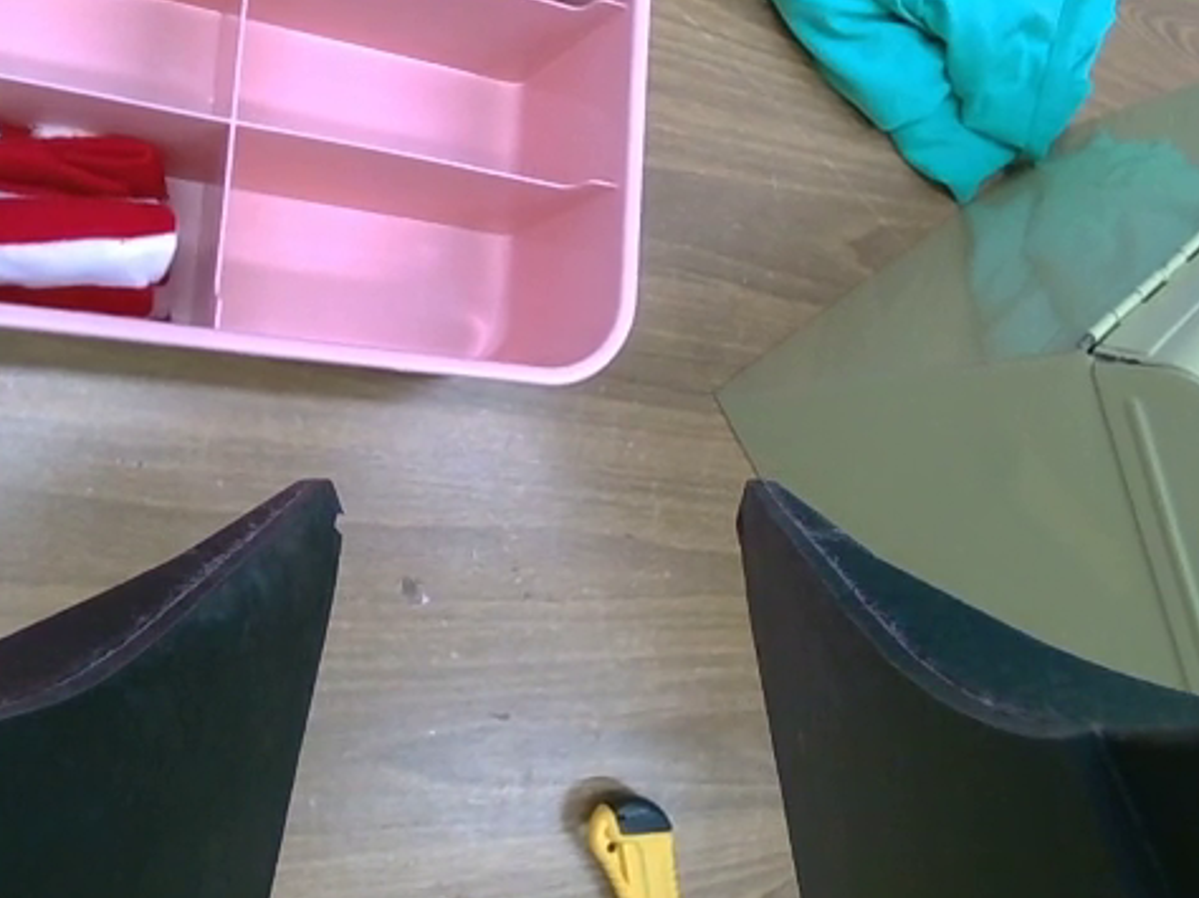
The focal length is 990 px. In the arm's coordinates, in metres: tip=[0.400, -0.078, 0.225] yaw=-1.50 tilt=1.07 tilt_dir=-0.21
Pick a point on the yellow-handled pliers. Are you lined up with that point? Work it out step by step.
Yellow-handled pliers: at (633, 846)
Where the gripper would land if it went straight down: (278, 507)
Error right in the picture ≈ 0.129 m
Error up in the picture ≈ -0.124 m
Picture right, in the arm's axes = (cos(yaw), sin(yaw)) = (cos(-1.50), sin(-1.50)) = (0.071, -0.997)
Picture up, in the arm's axes = (-sin(yaw), cos(yaw)) = (0.997, 0.071)
Move = error right · picture right + error up · picture up = 0.129 · (0.071, -0.997) + (-0.124) · (0.997, 0.071) = (-0.114, -0.137) m
Goal = tip + move = (0.400, -0.078) + (-0.114, -0.137) = (0.286, -0.215) m
Length of the move = √((-0.114)² + (-0.137)²) = 0.178 m
Lined up (within 0.02 m)? 0.178 ≥ 0.02, so no
